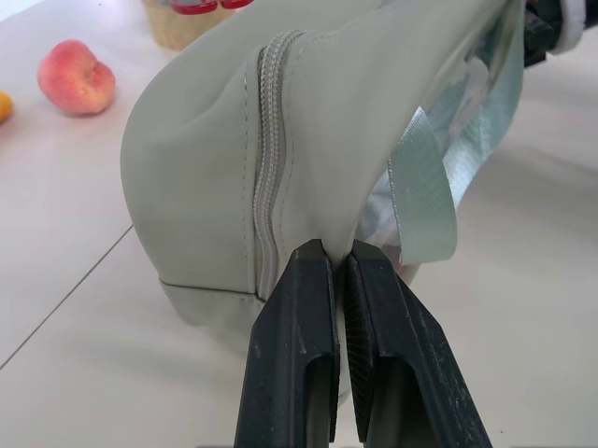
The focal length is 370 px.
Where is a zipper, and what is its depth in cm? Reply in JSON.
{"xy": [275, 55], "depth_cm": 9.6}
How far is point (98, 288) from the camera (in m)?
0.230
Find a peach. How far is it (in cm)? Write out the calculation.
Pixel: (76, 81)
Opposite edges: (54, 103), (96, 61)
Apparent span = sqrt((96 - 54)^2 + (103 - 61)^2) = 59 px
Real span: about 5.2 cm
Distance = focal length * real span / apparent span = 370 * 5.2 / 59 = 32.6 cm
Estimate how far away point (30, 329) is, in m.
0.216
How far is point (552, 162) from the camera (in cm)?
28.5
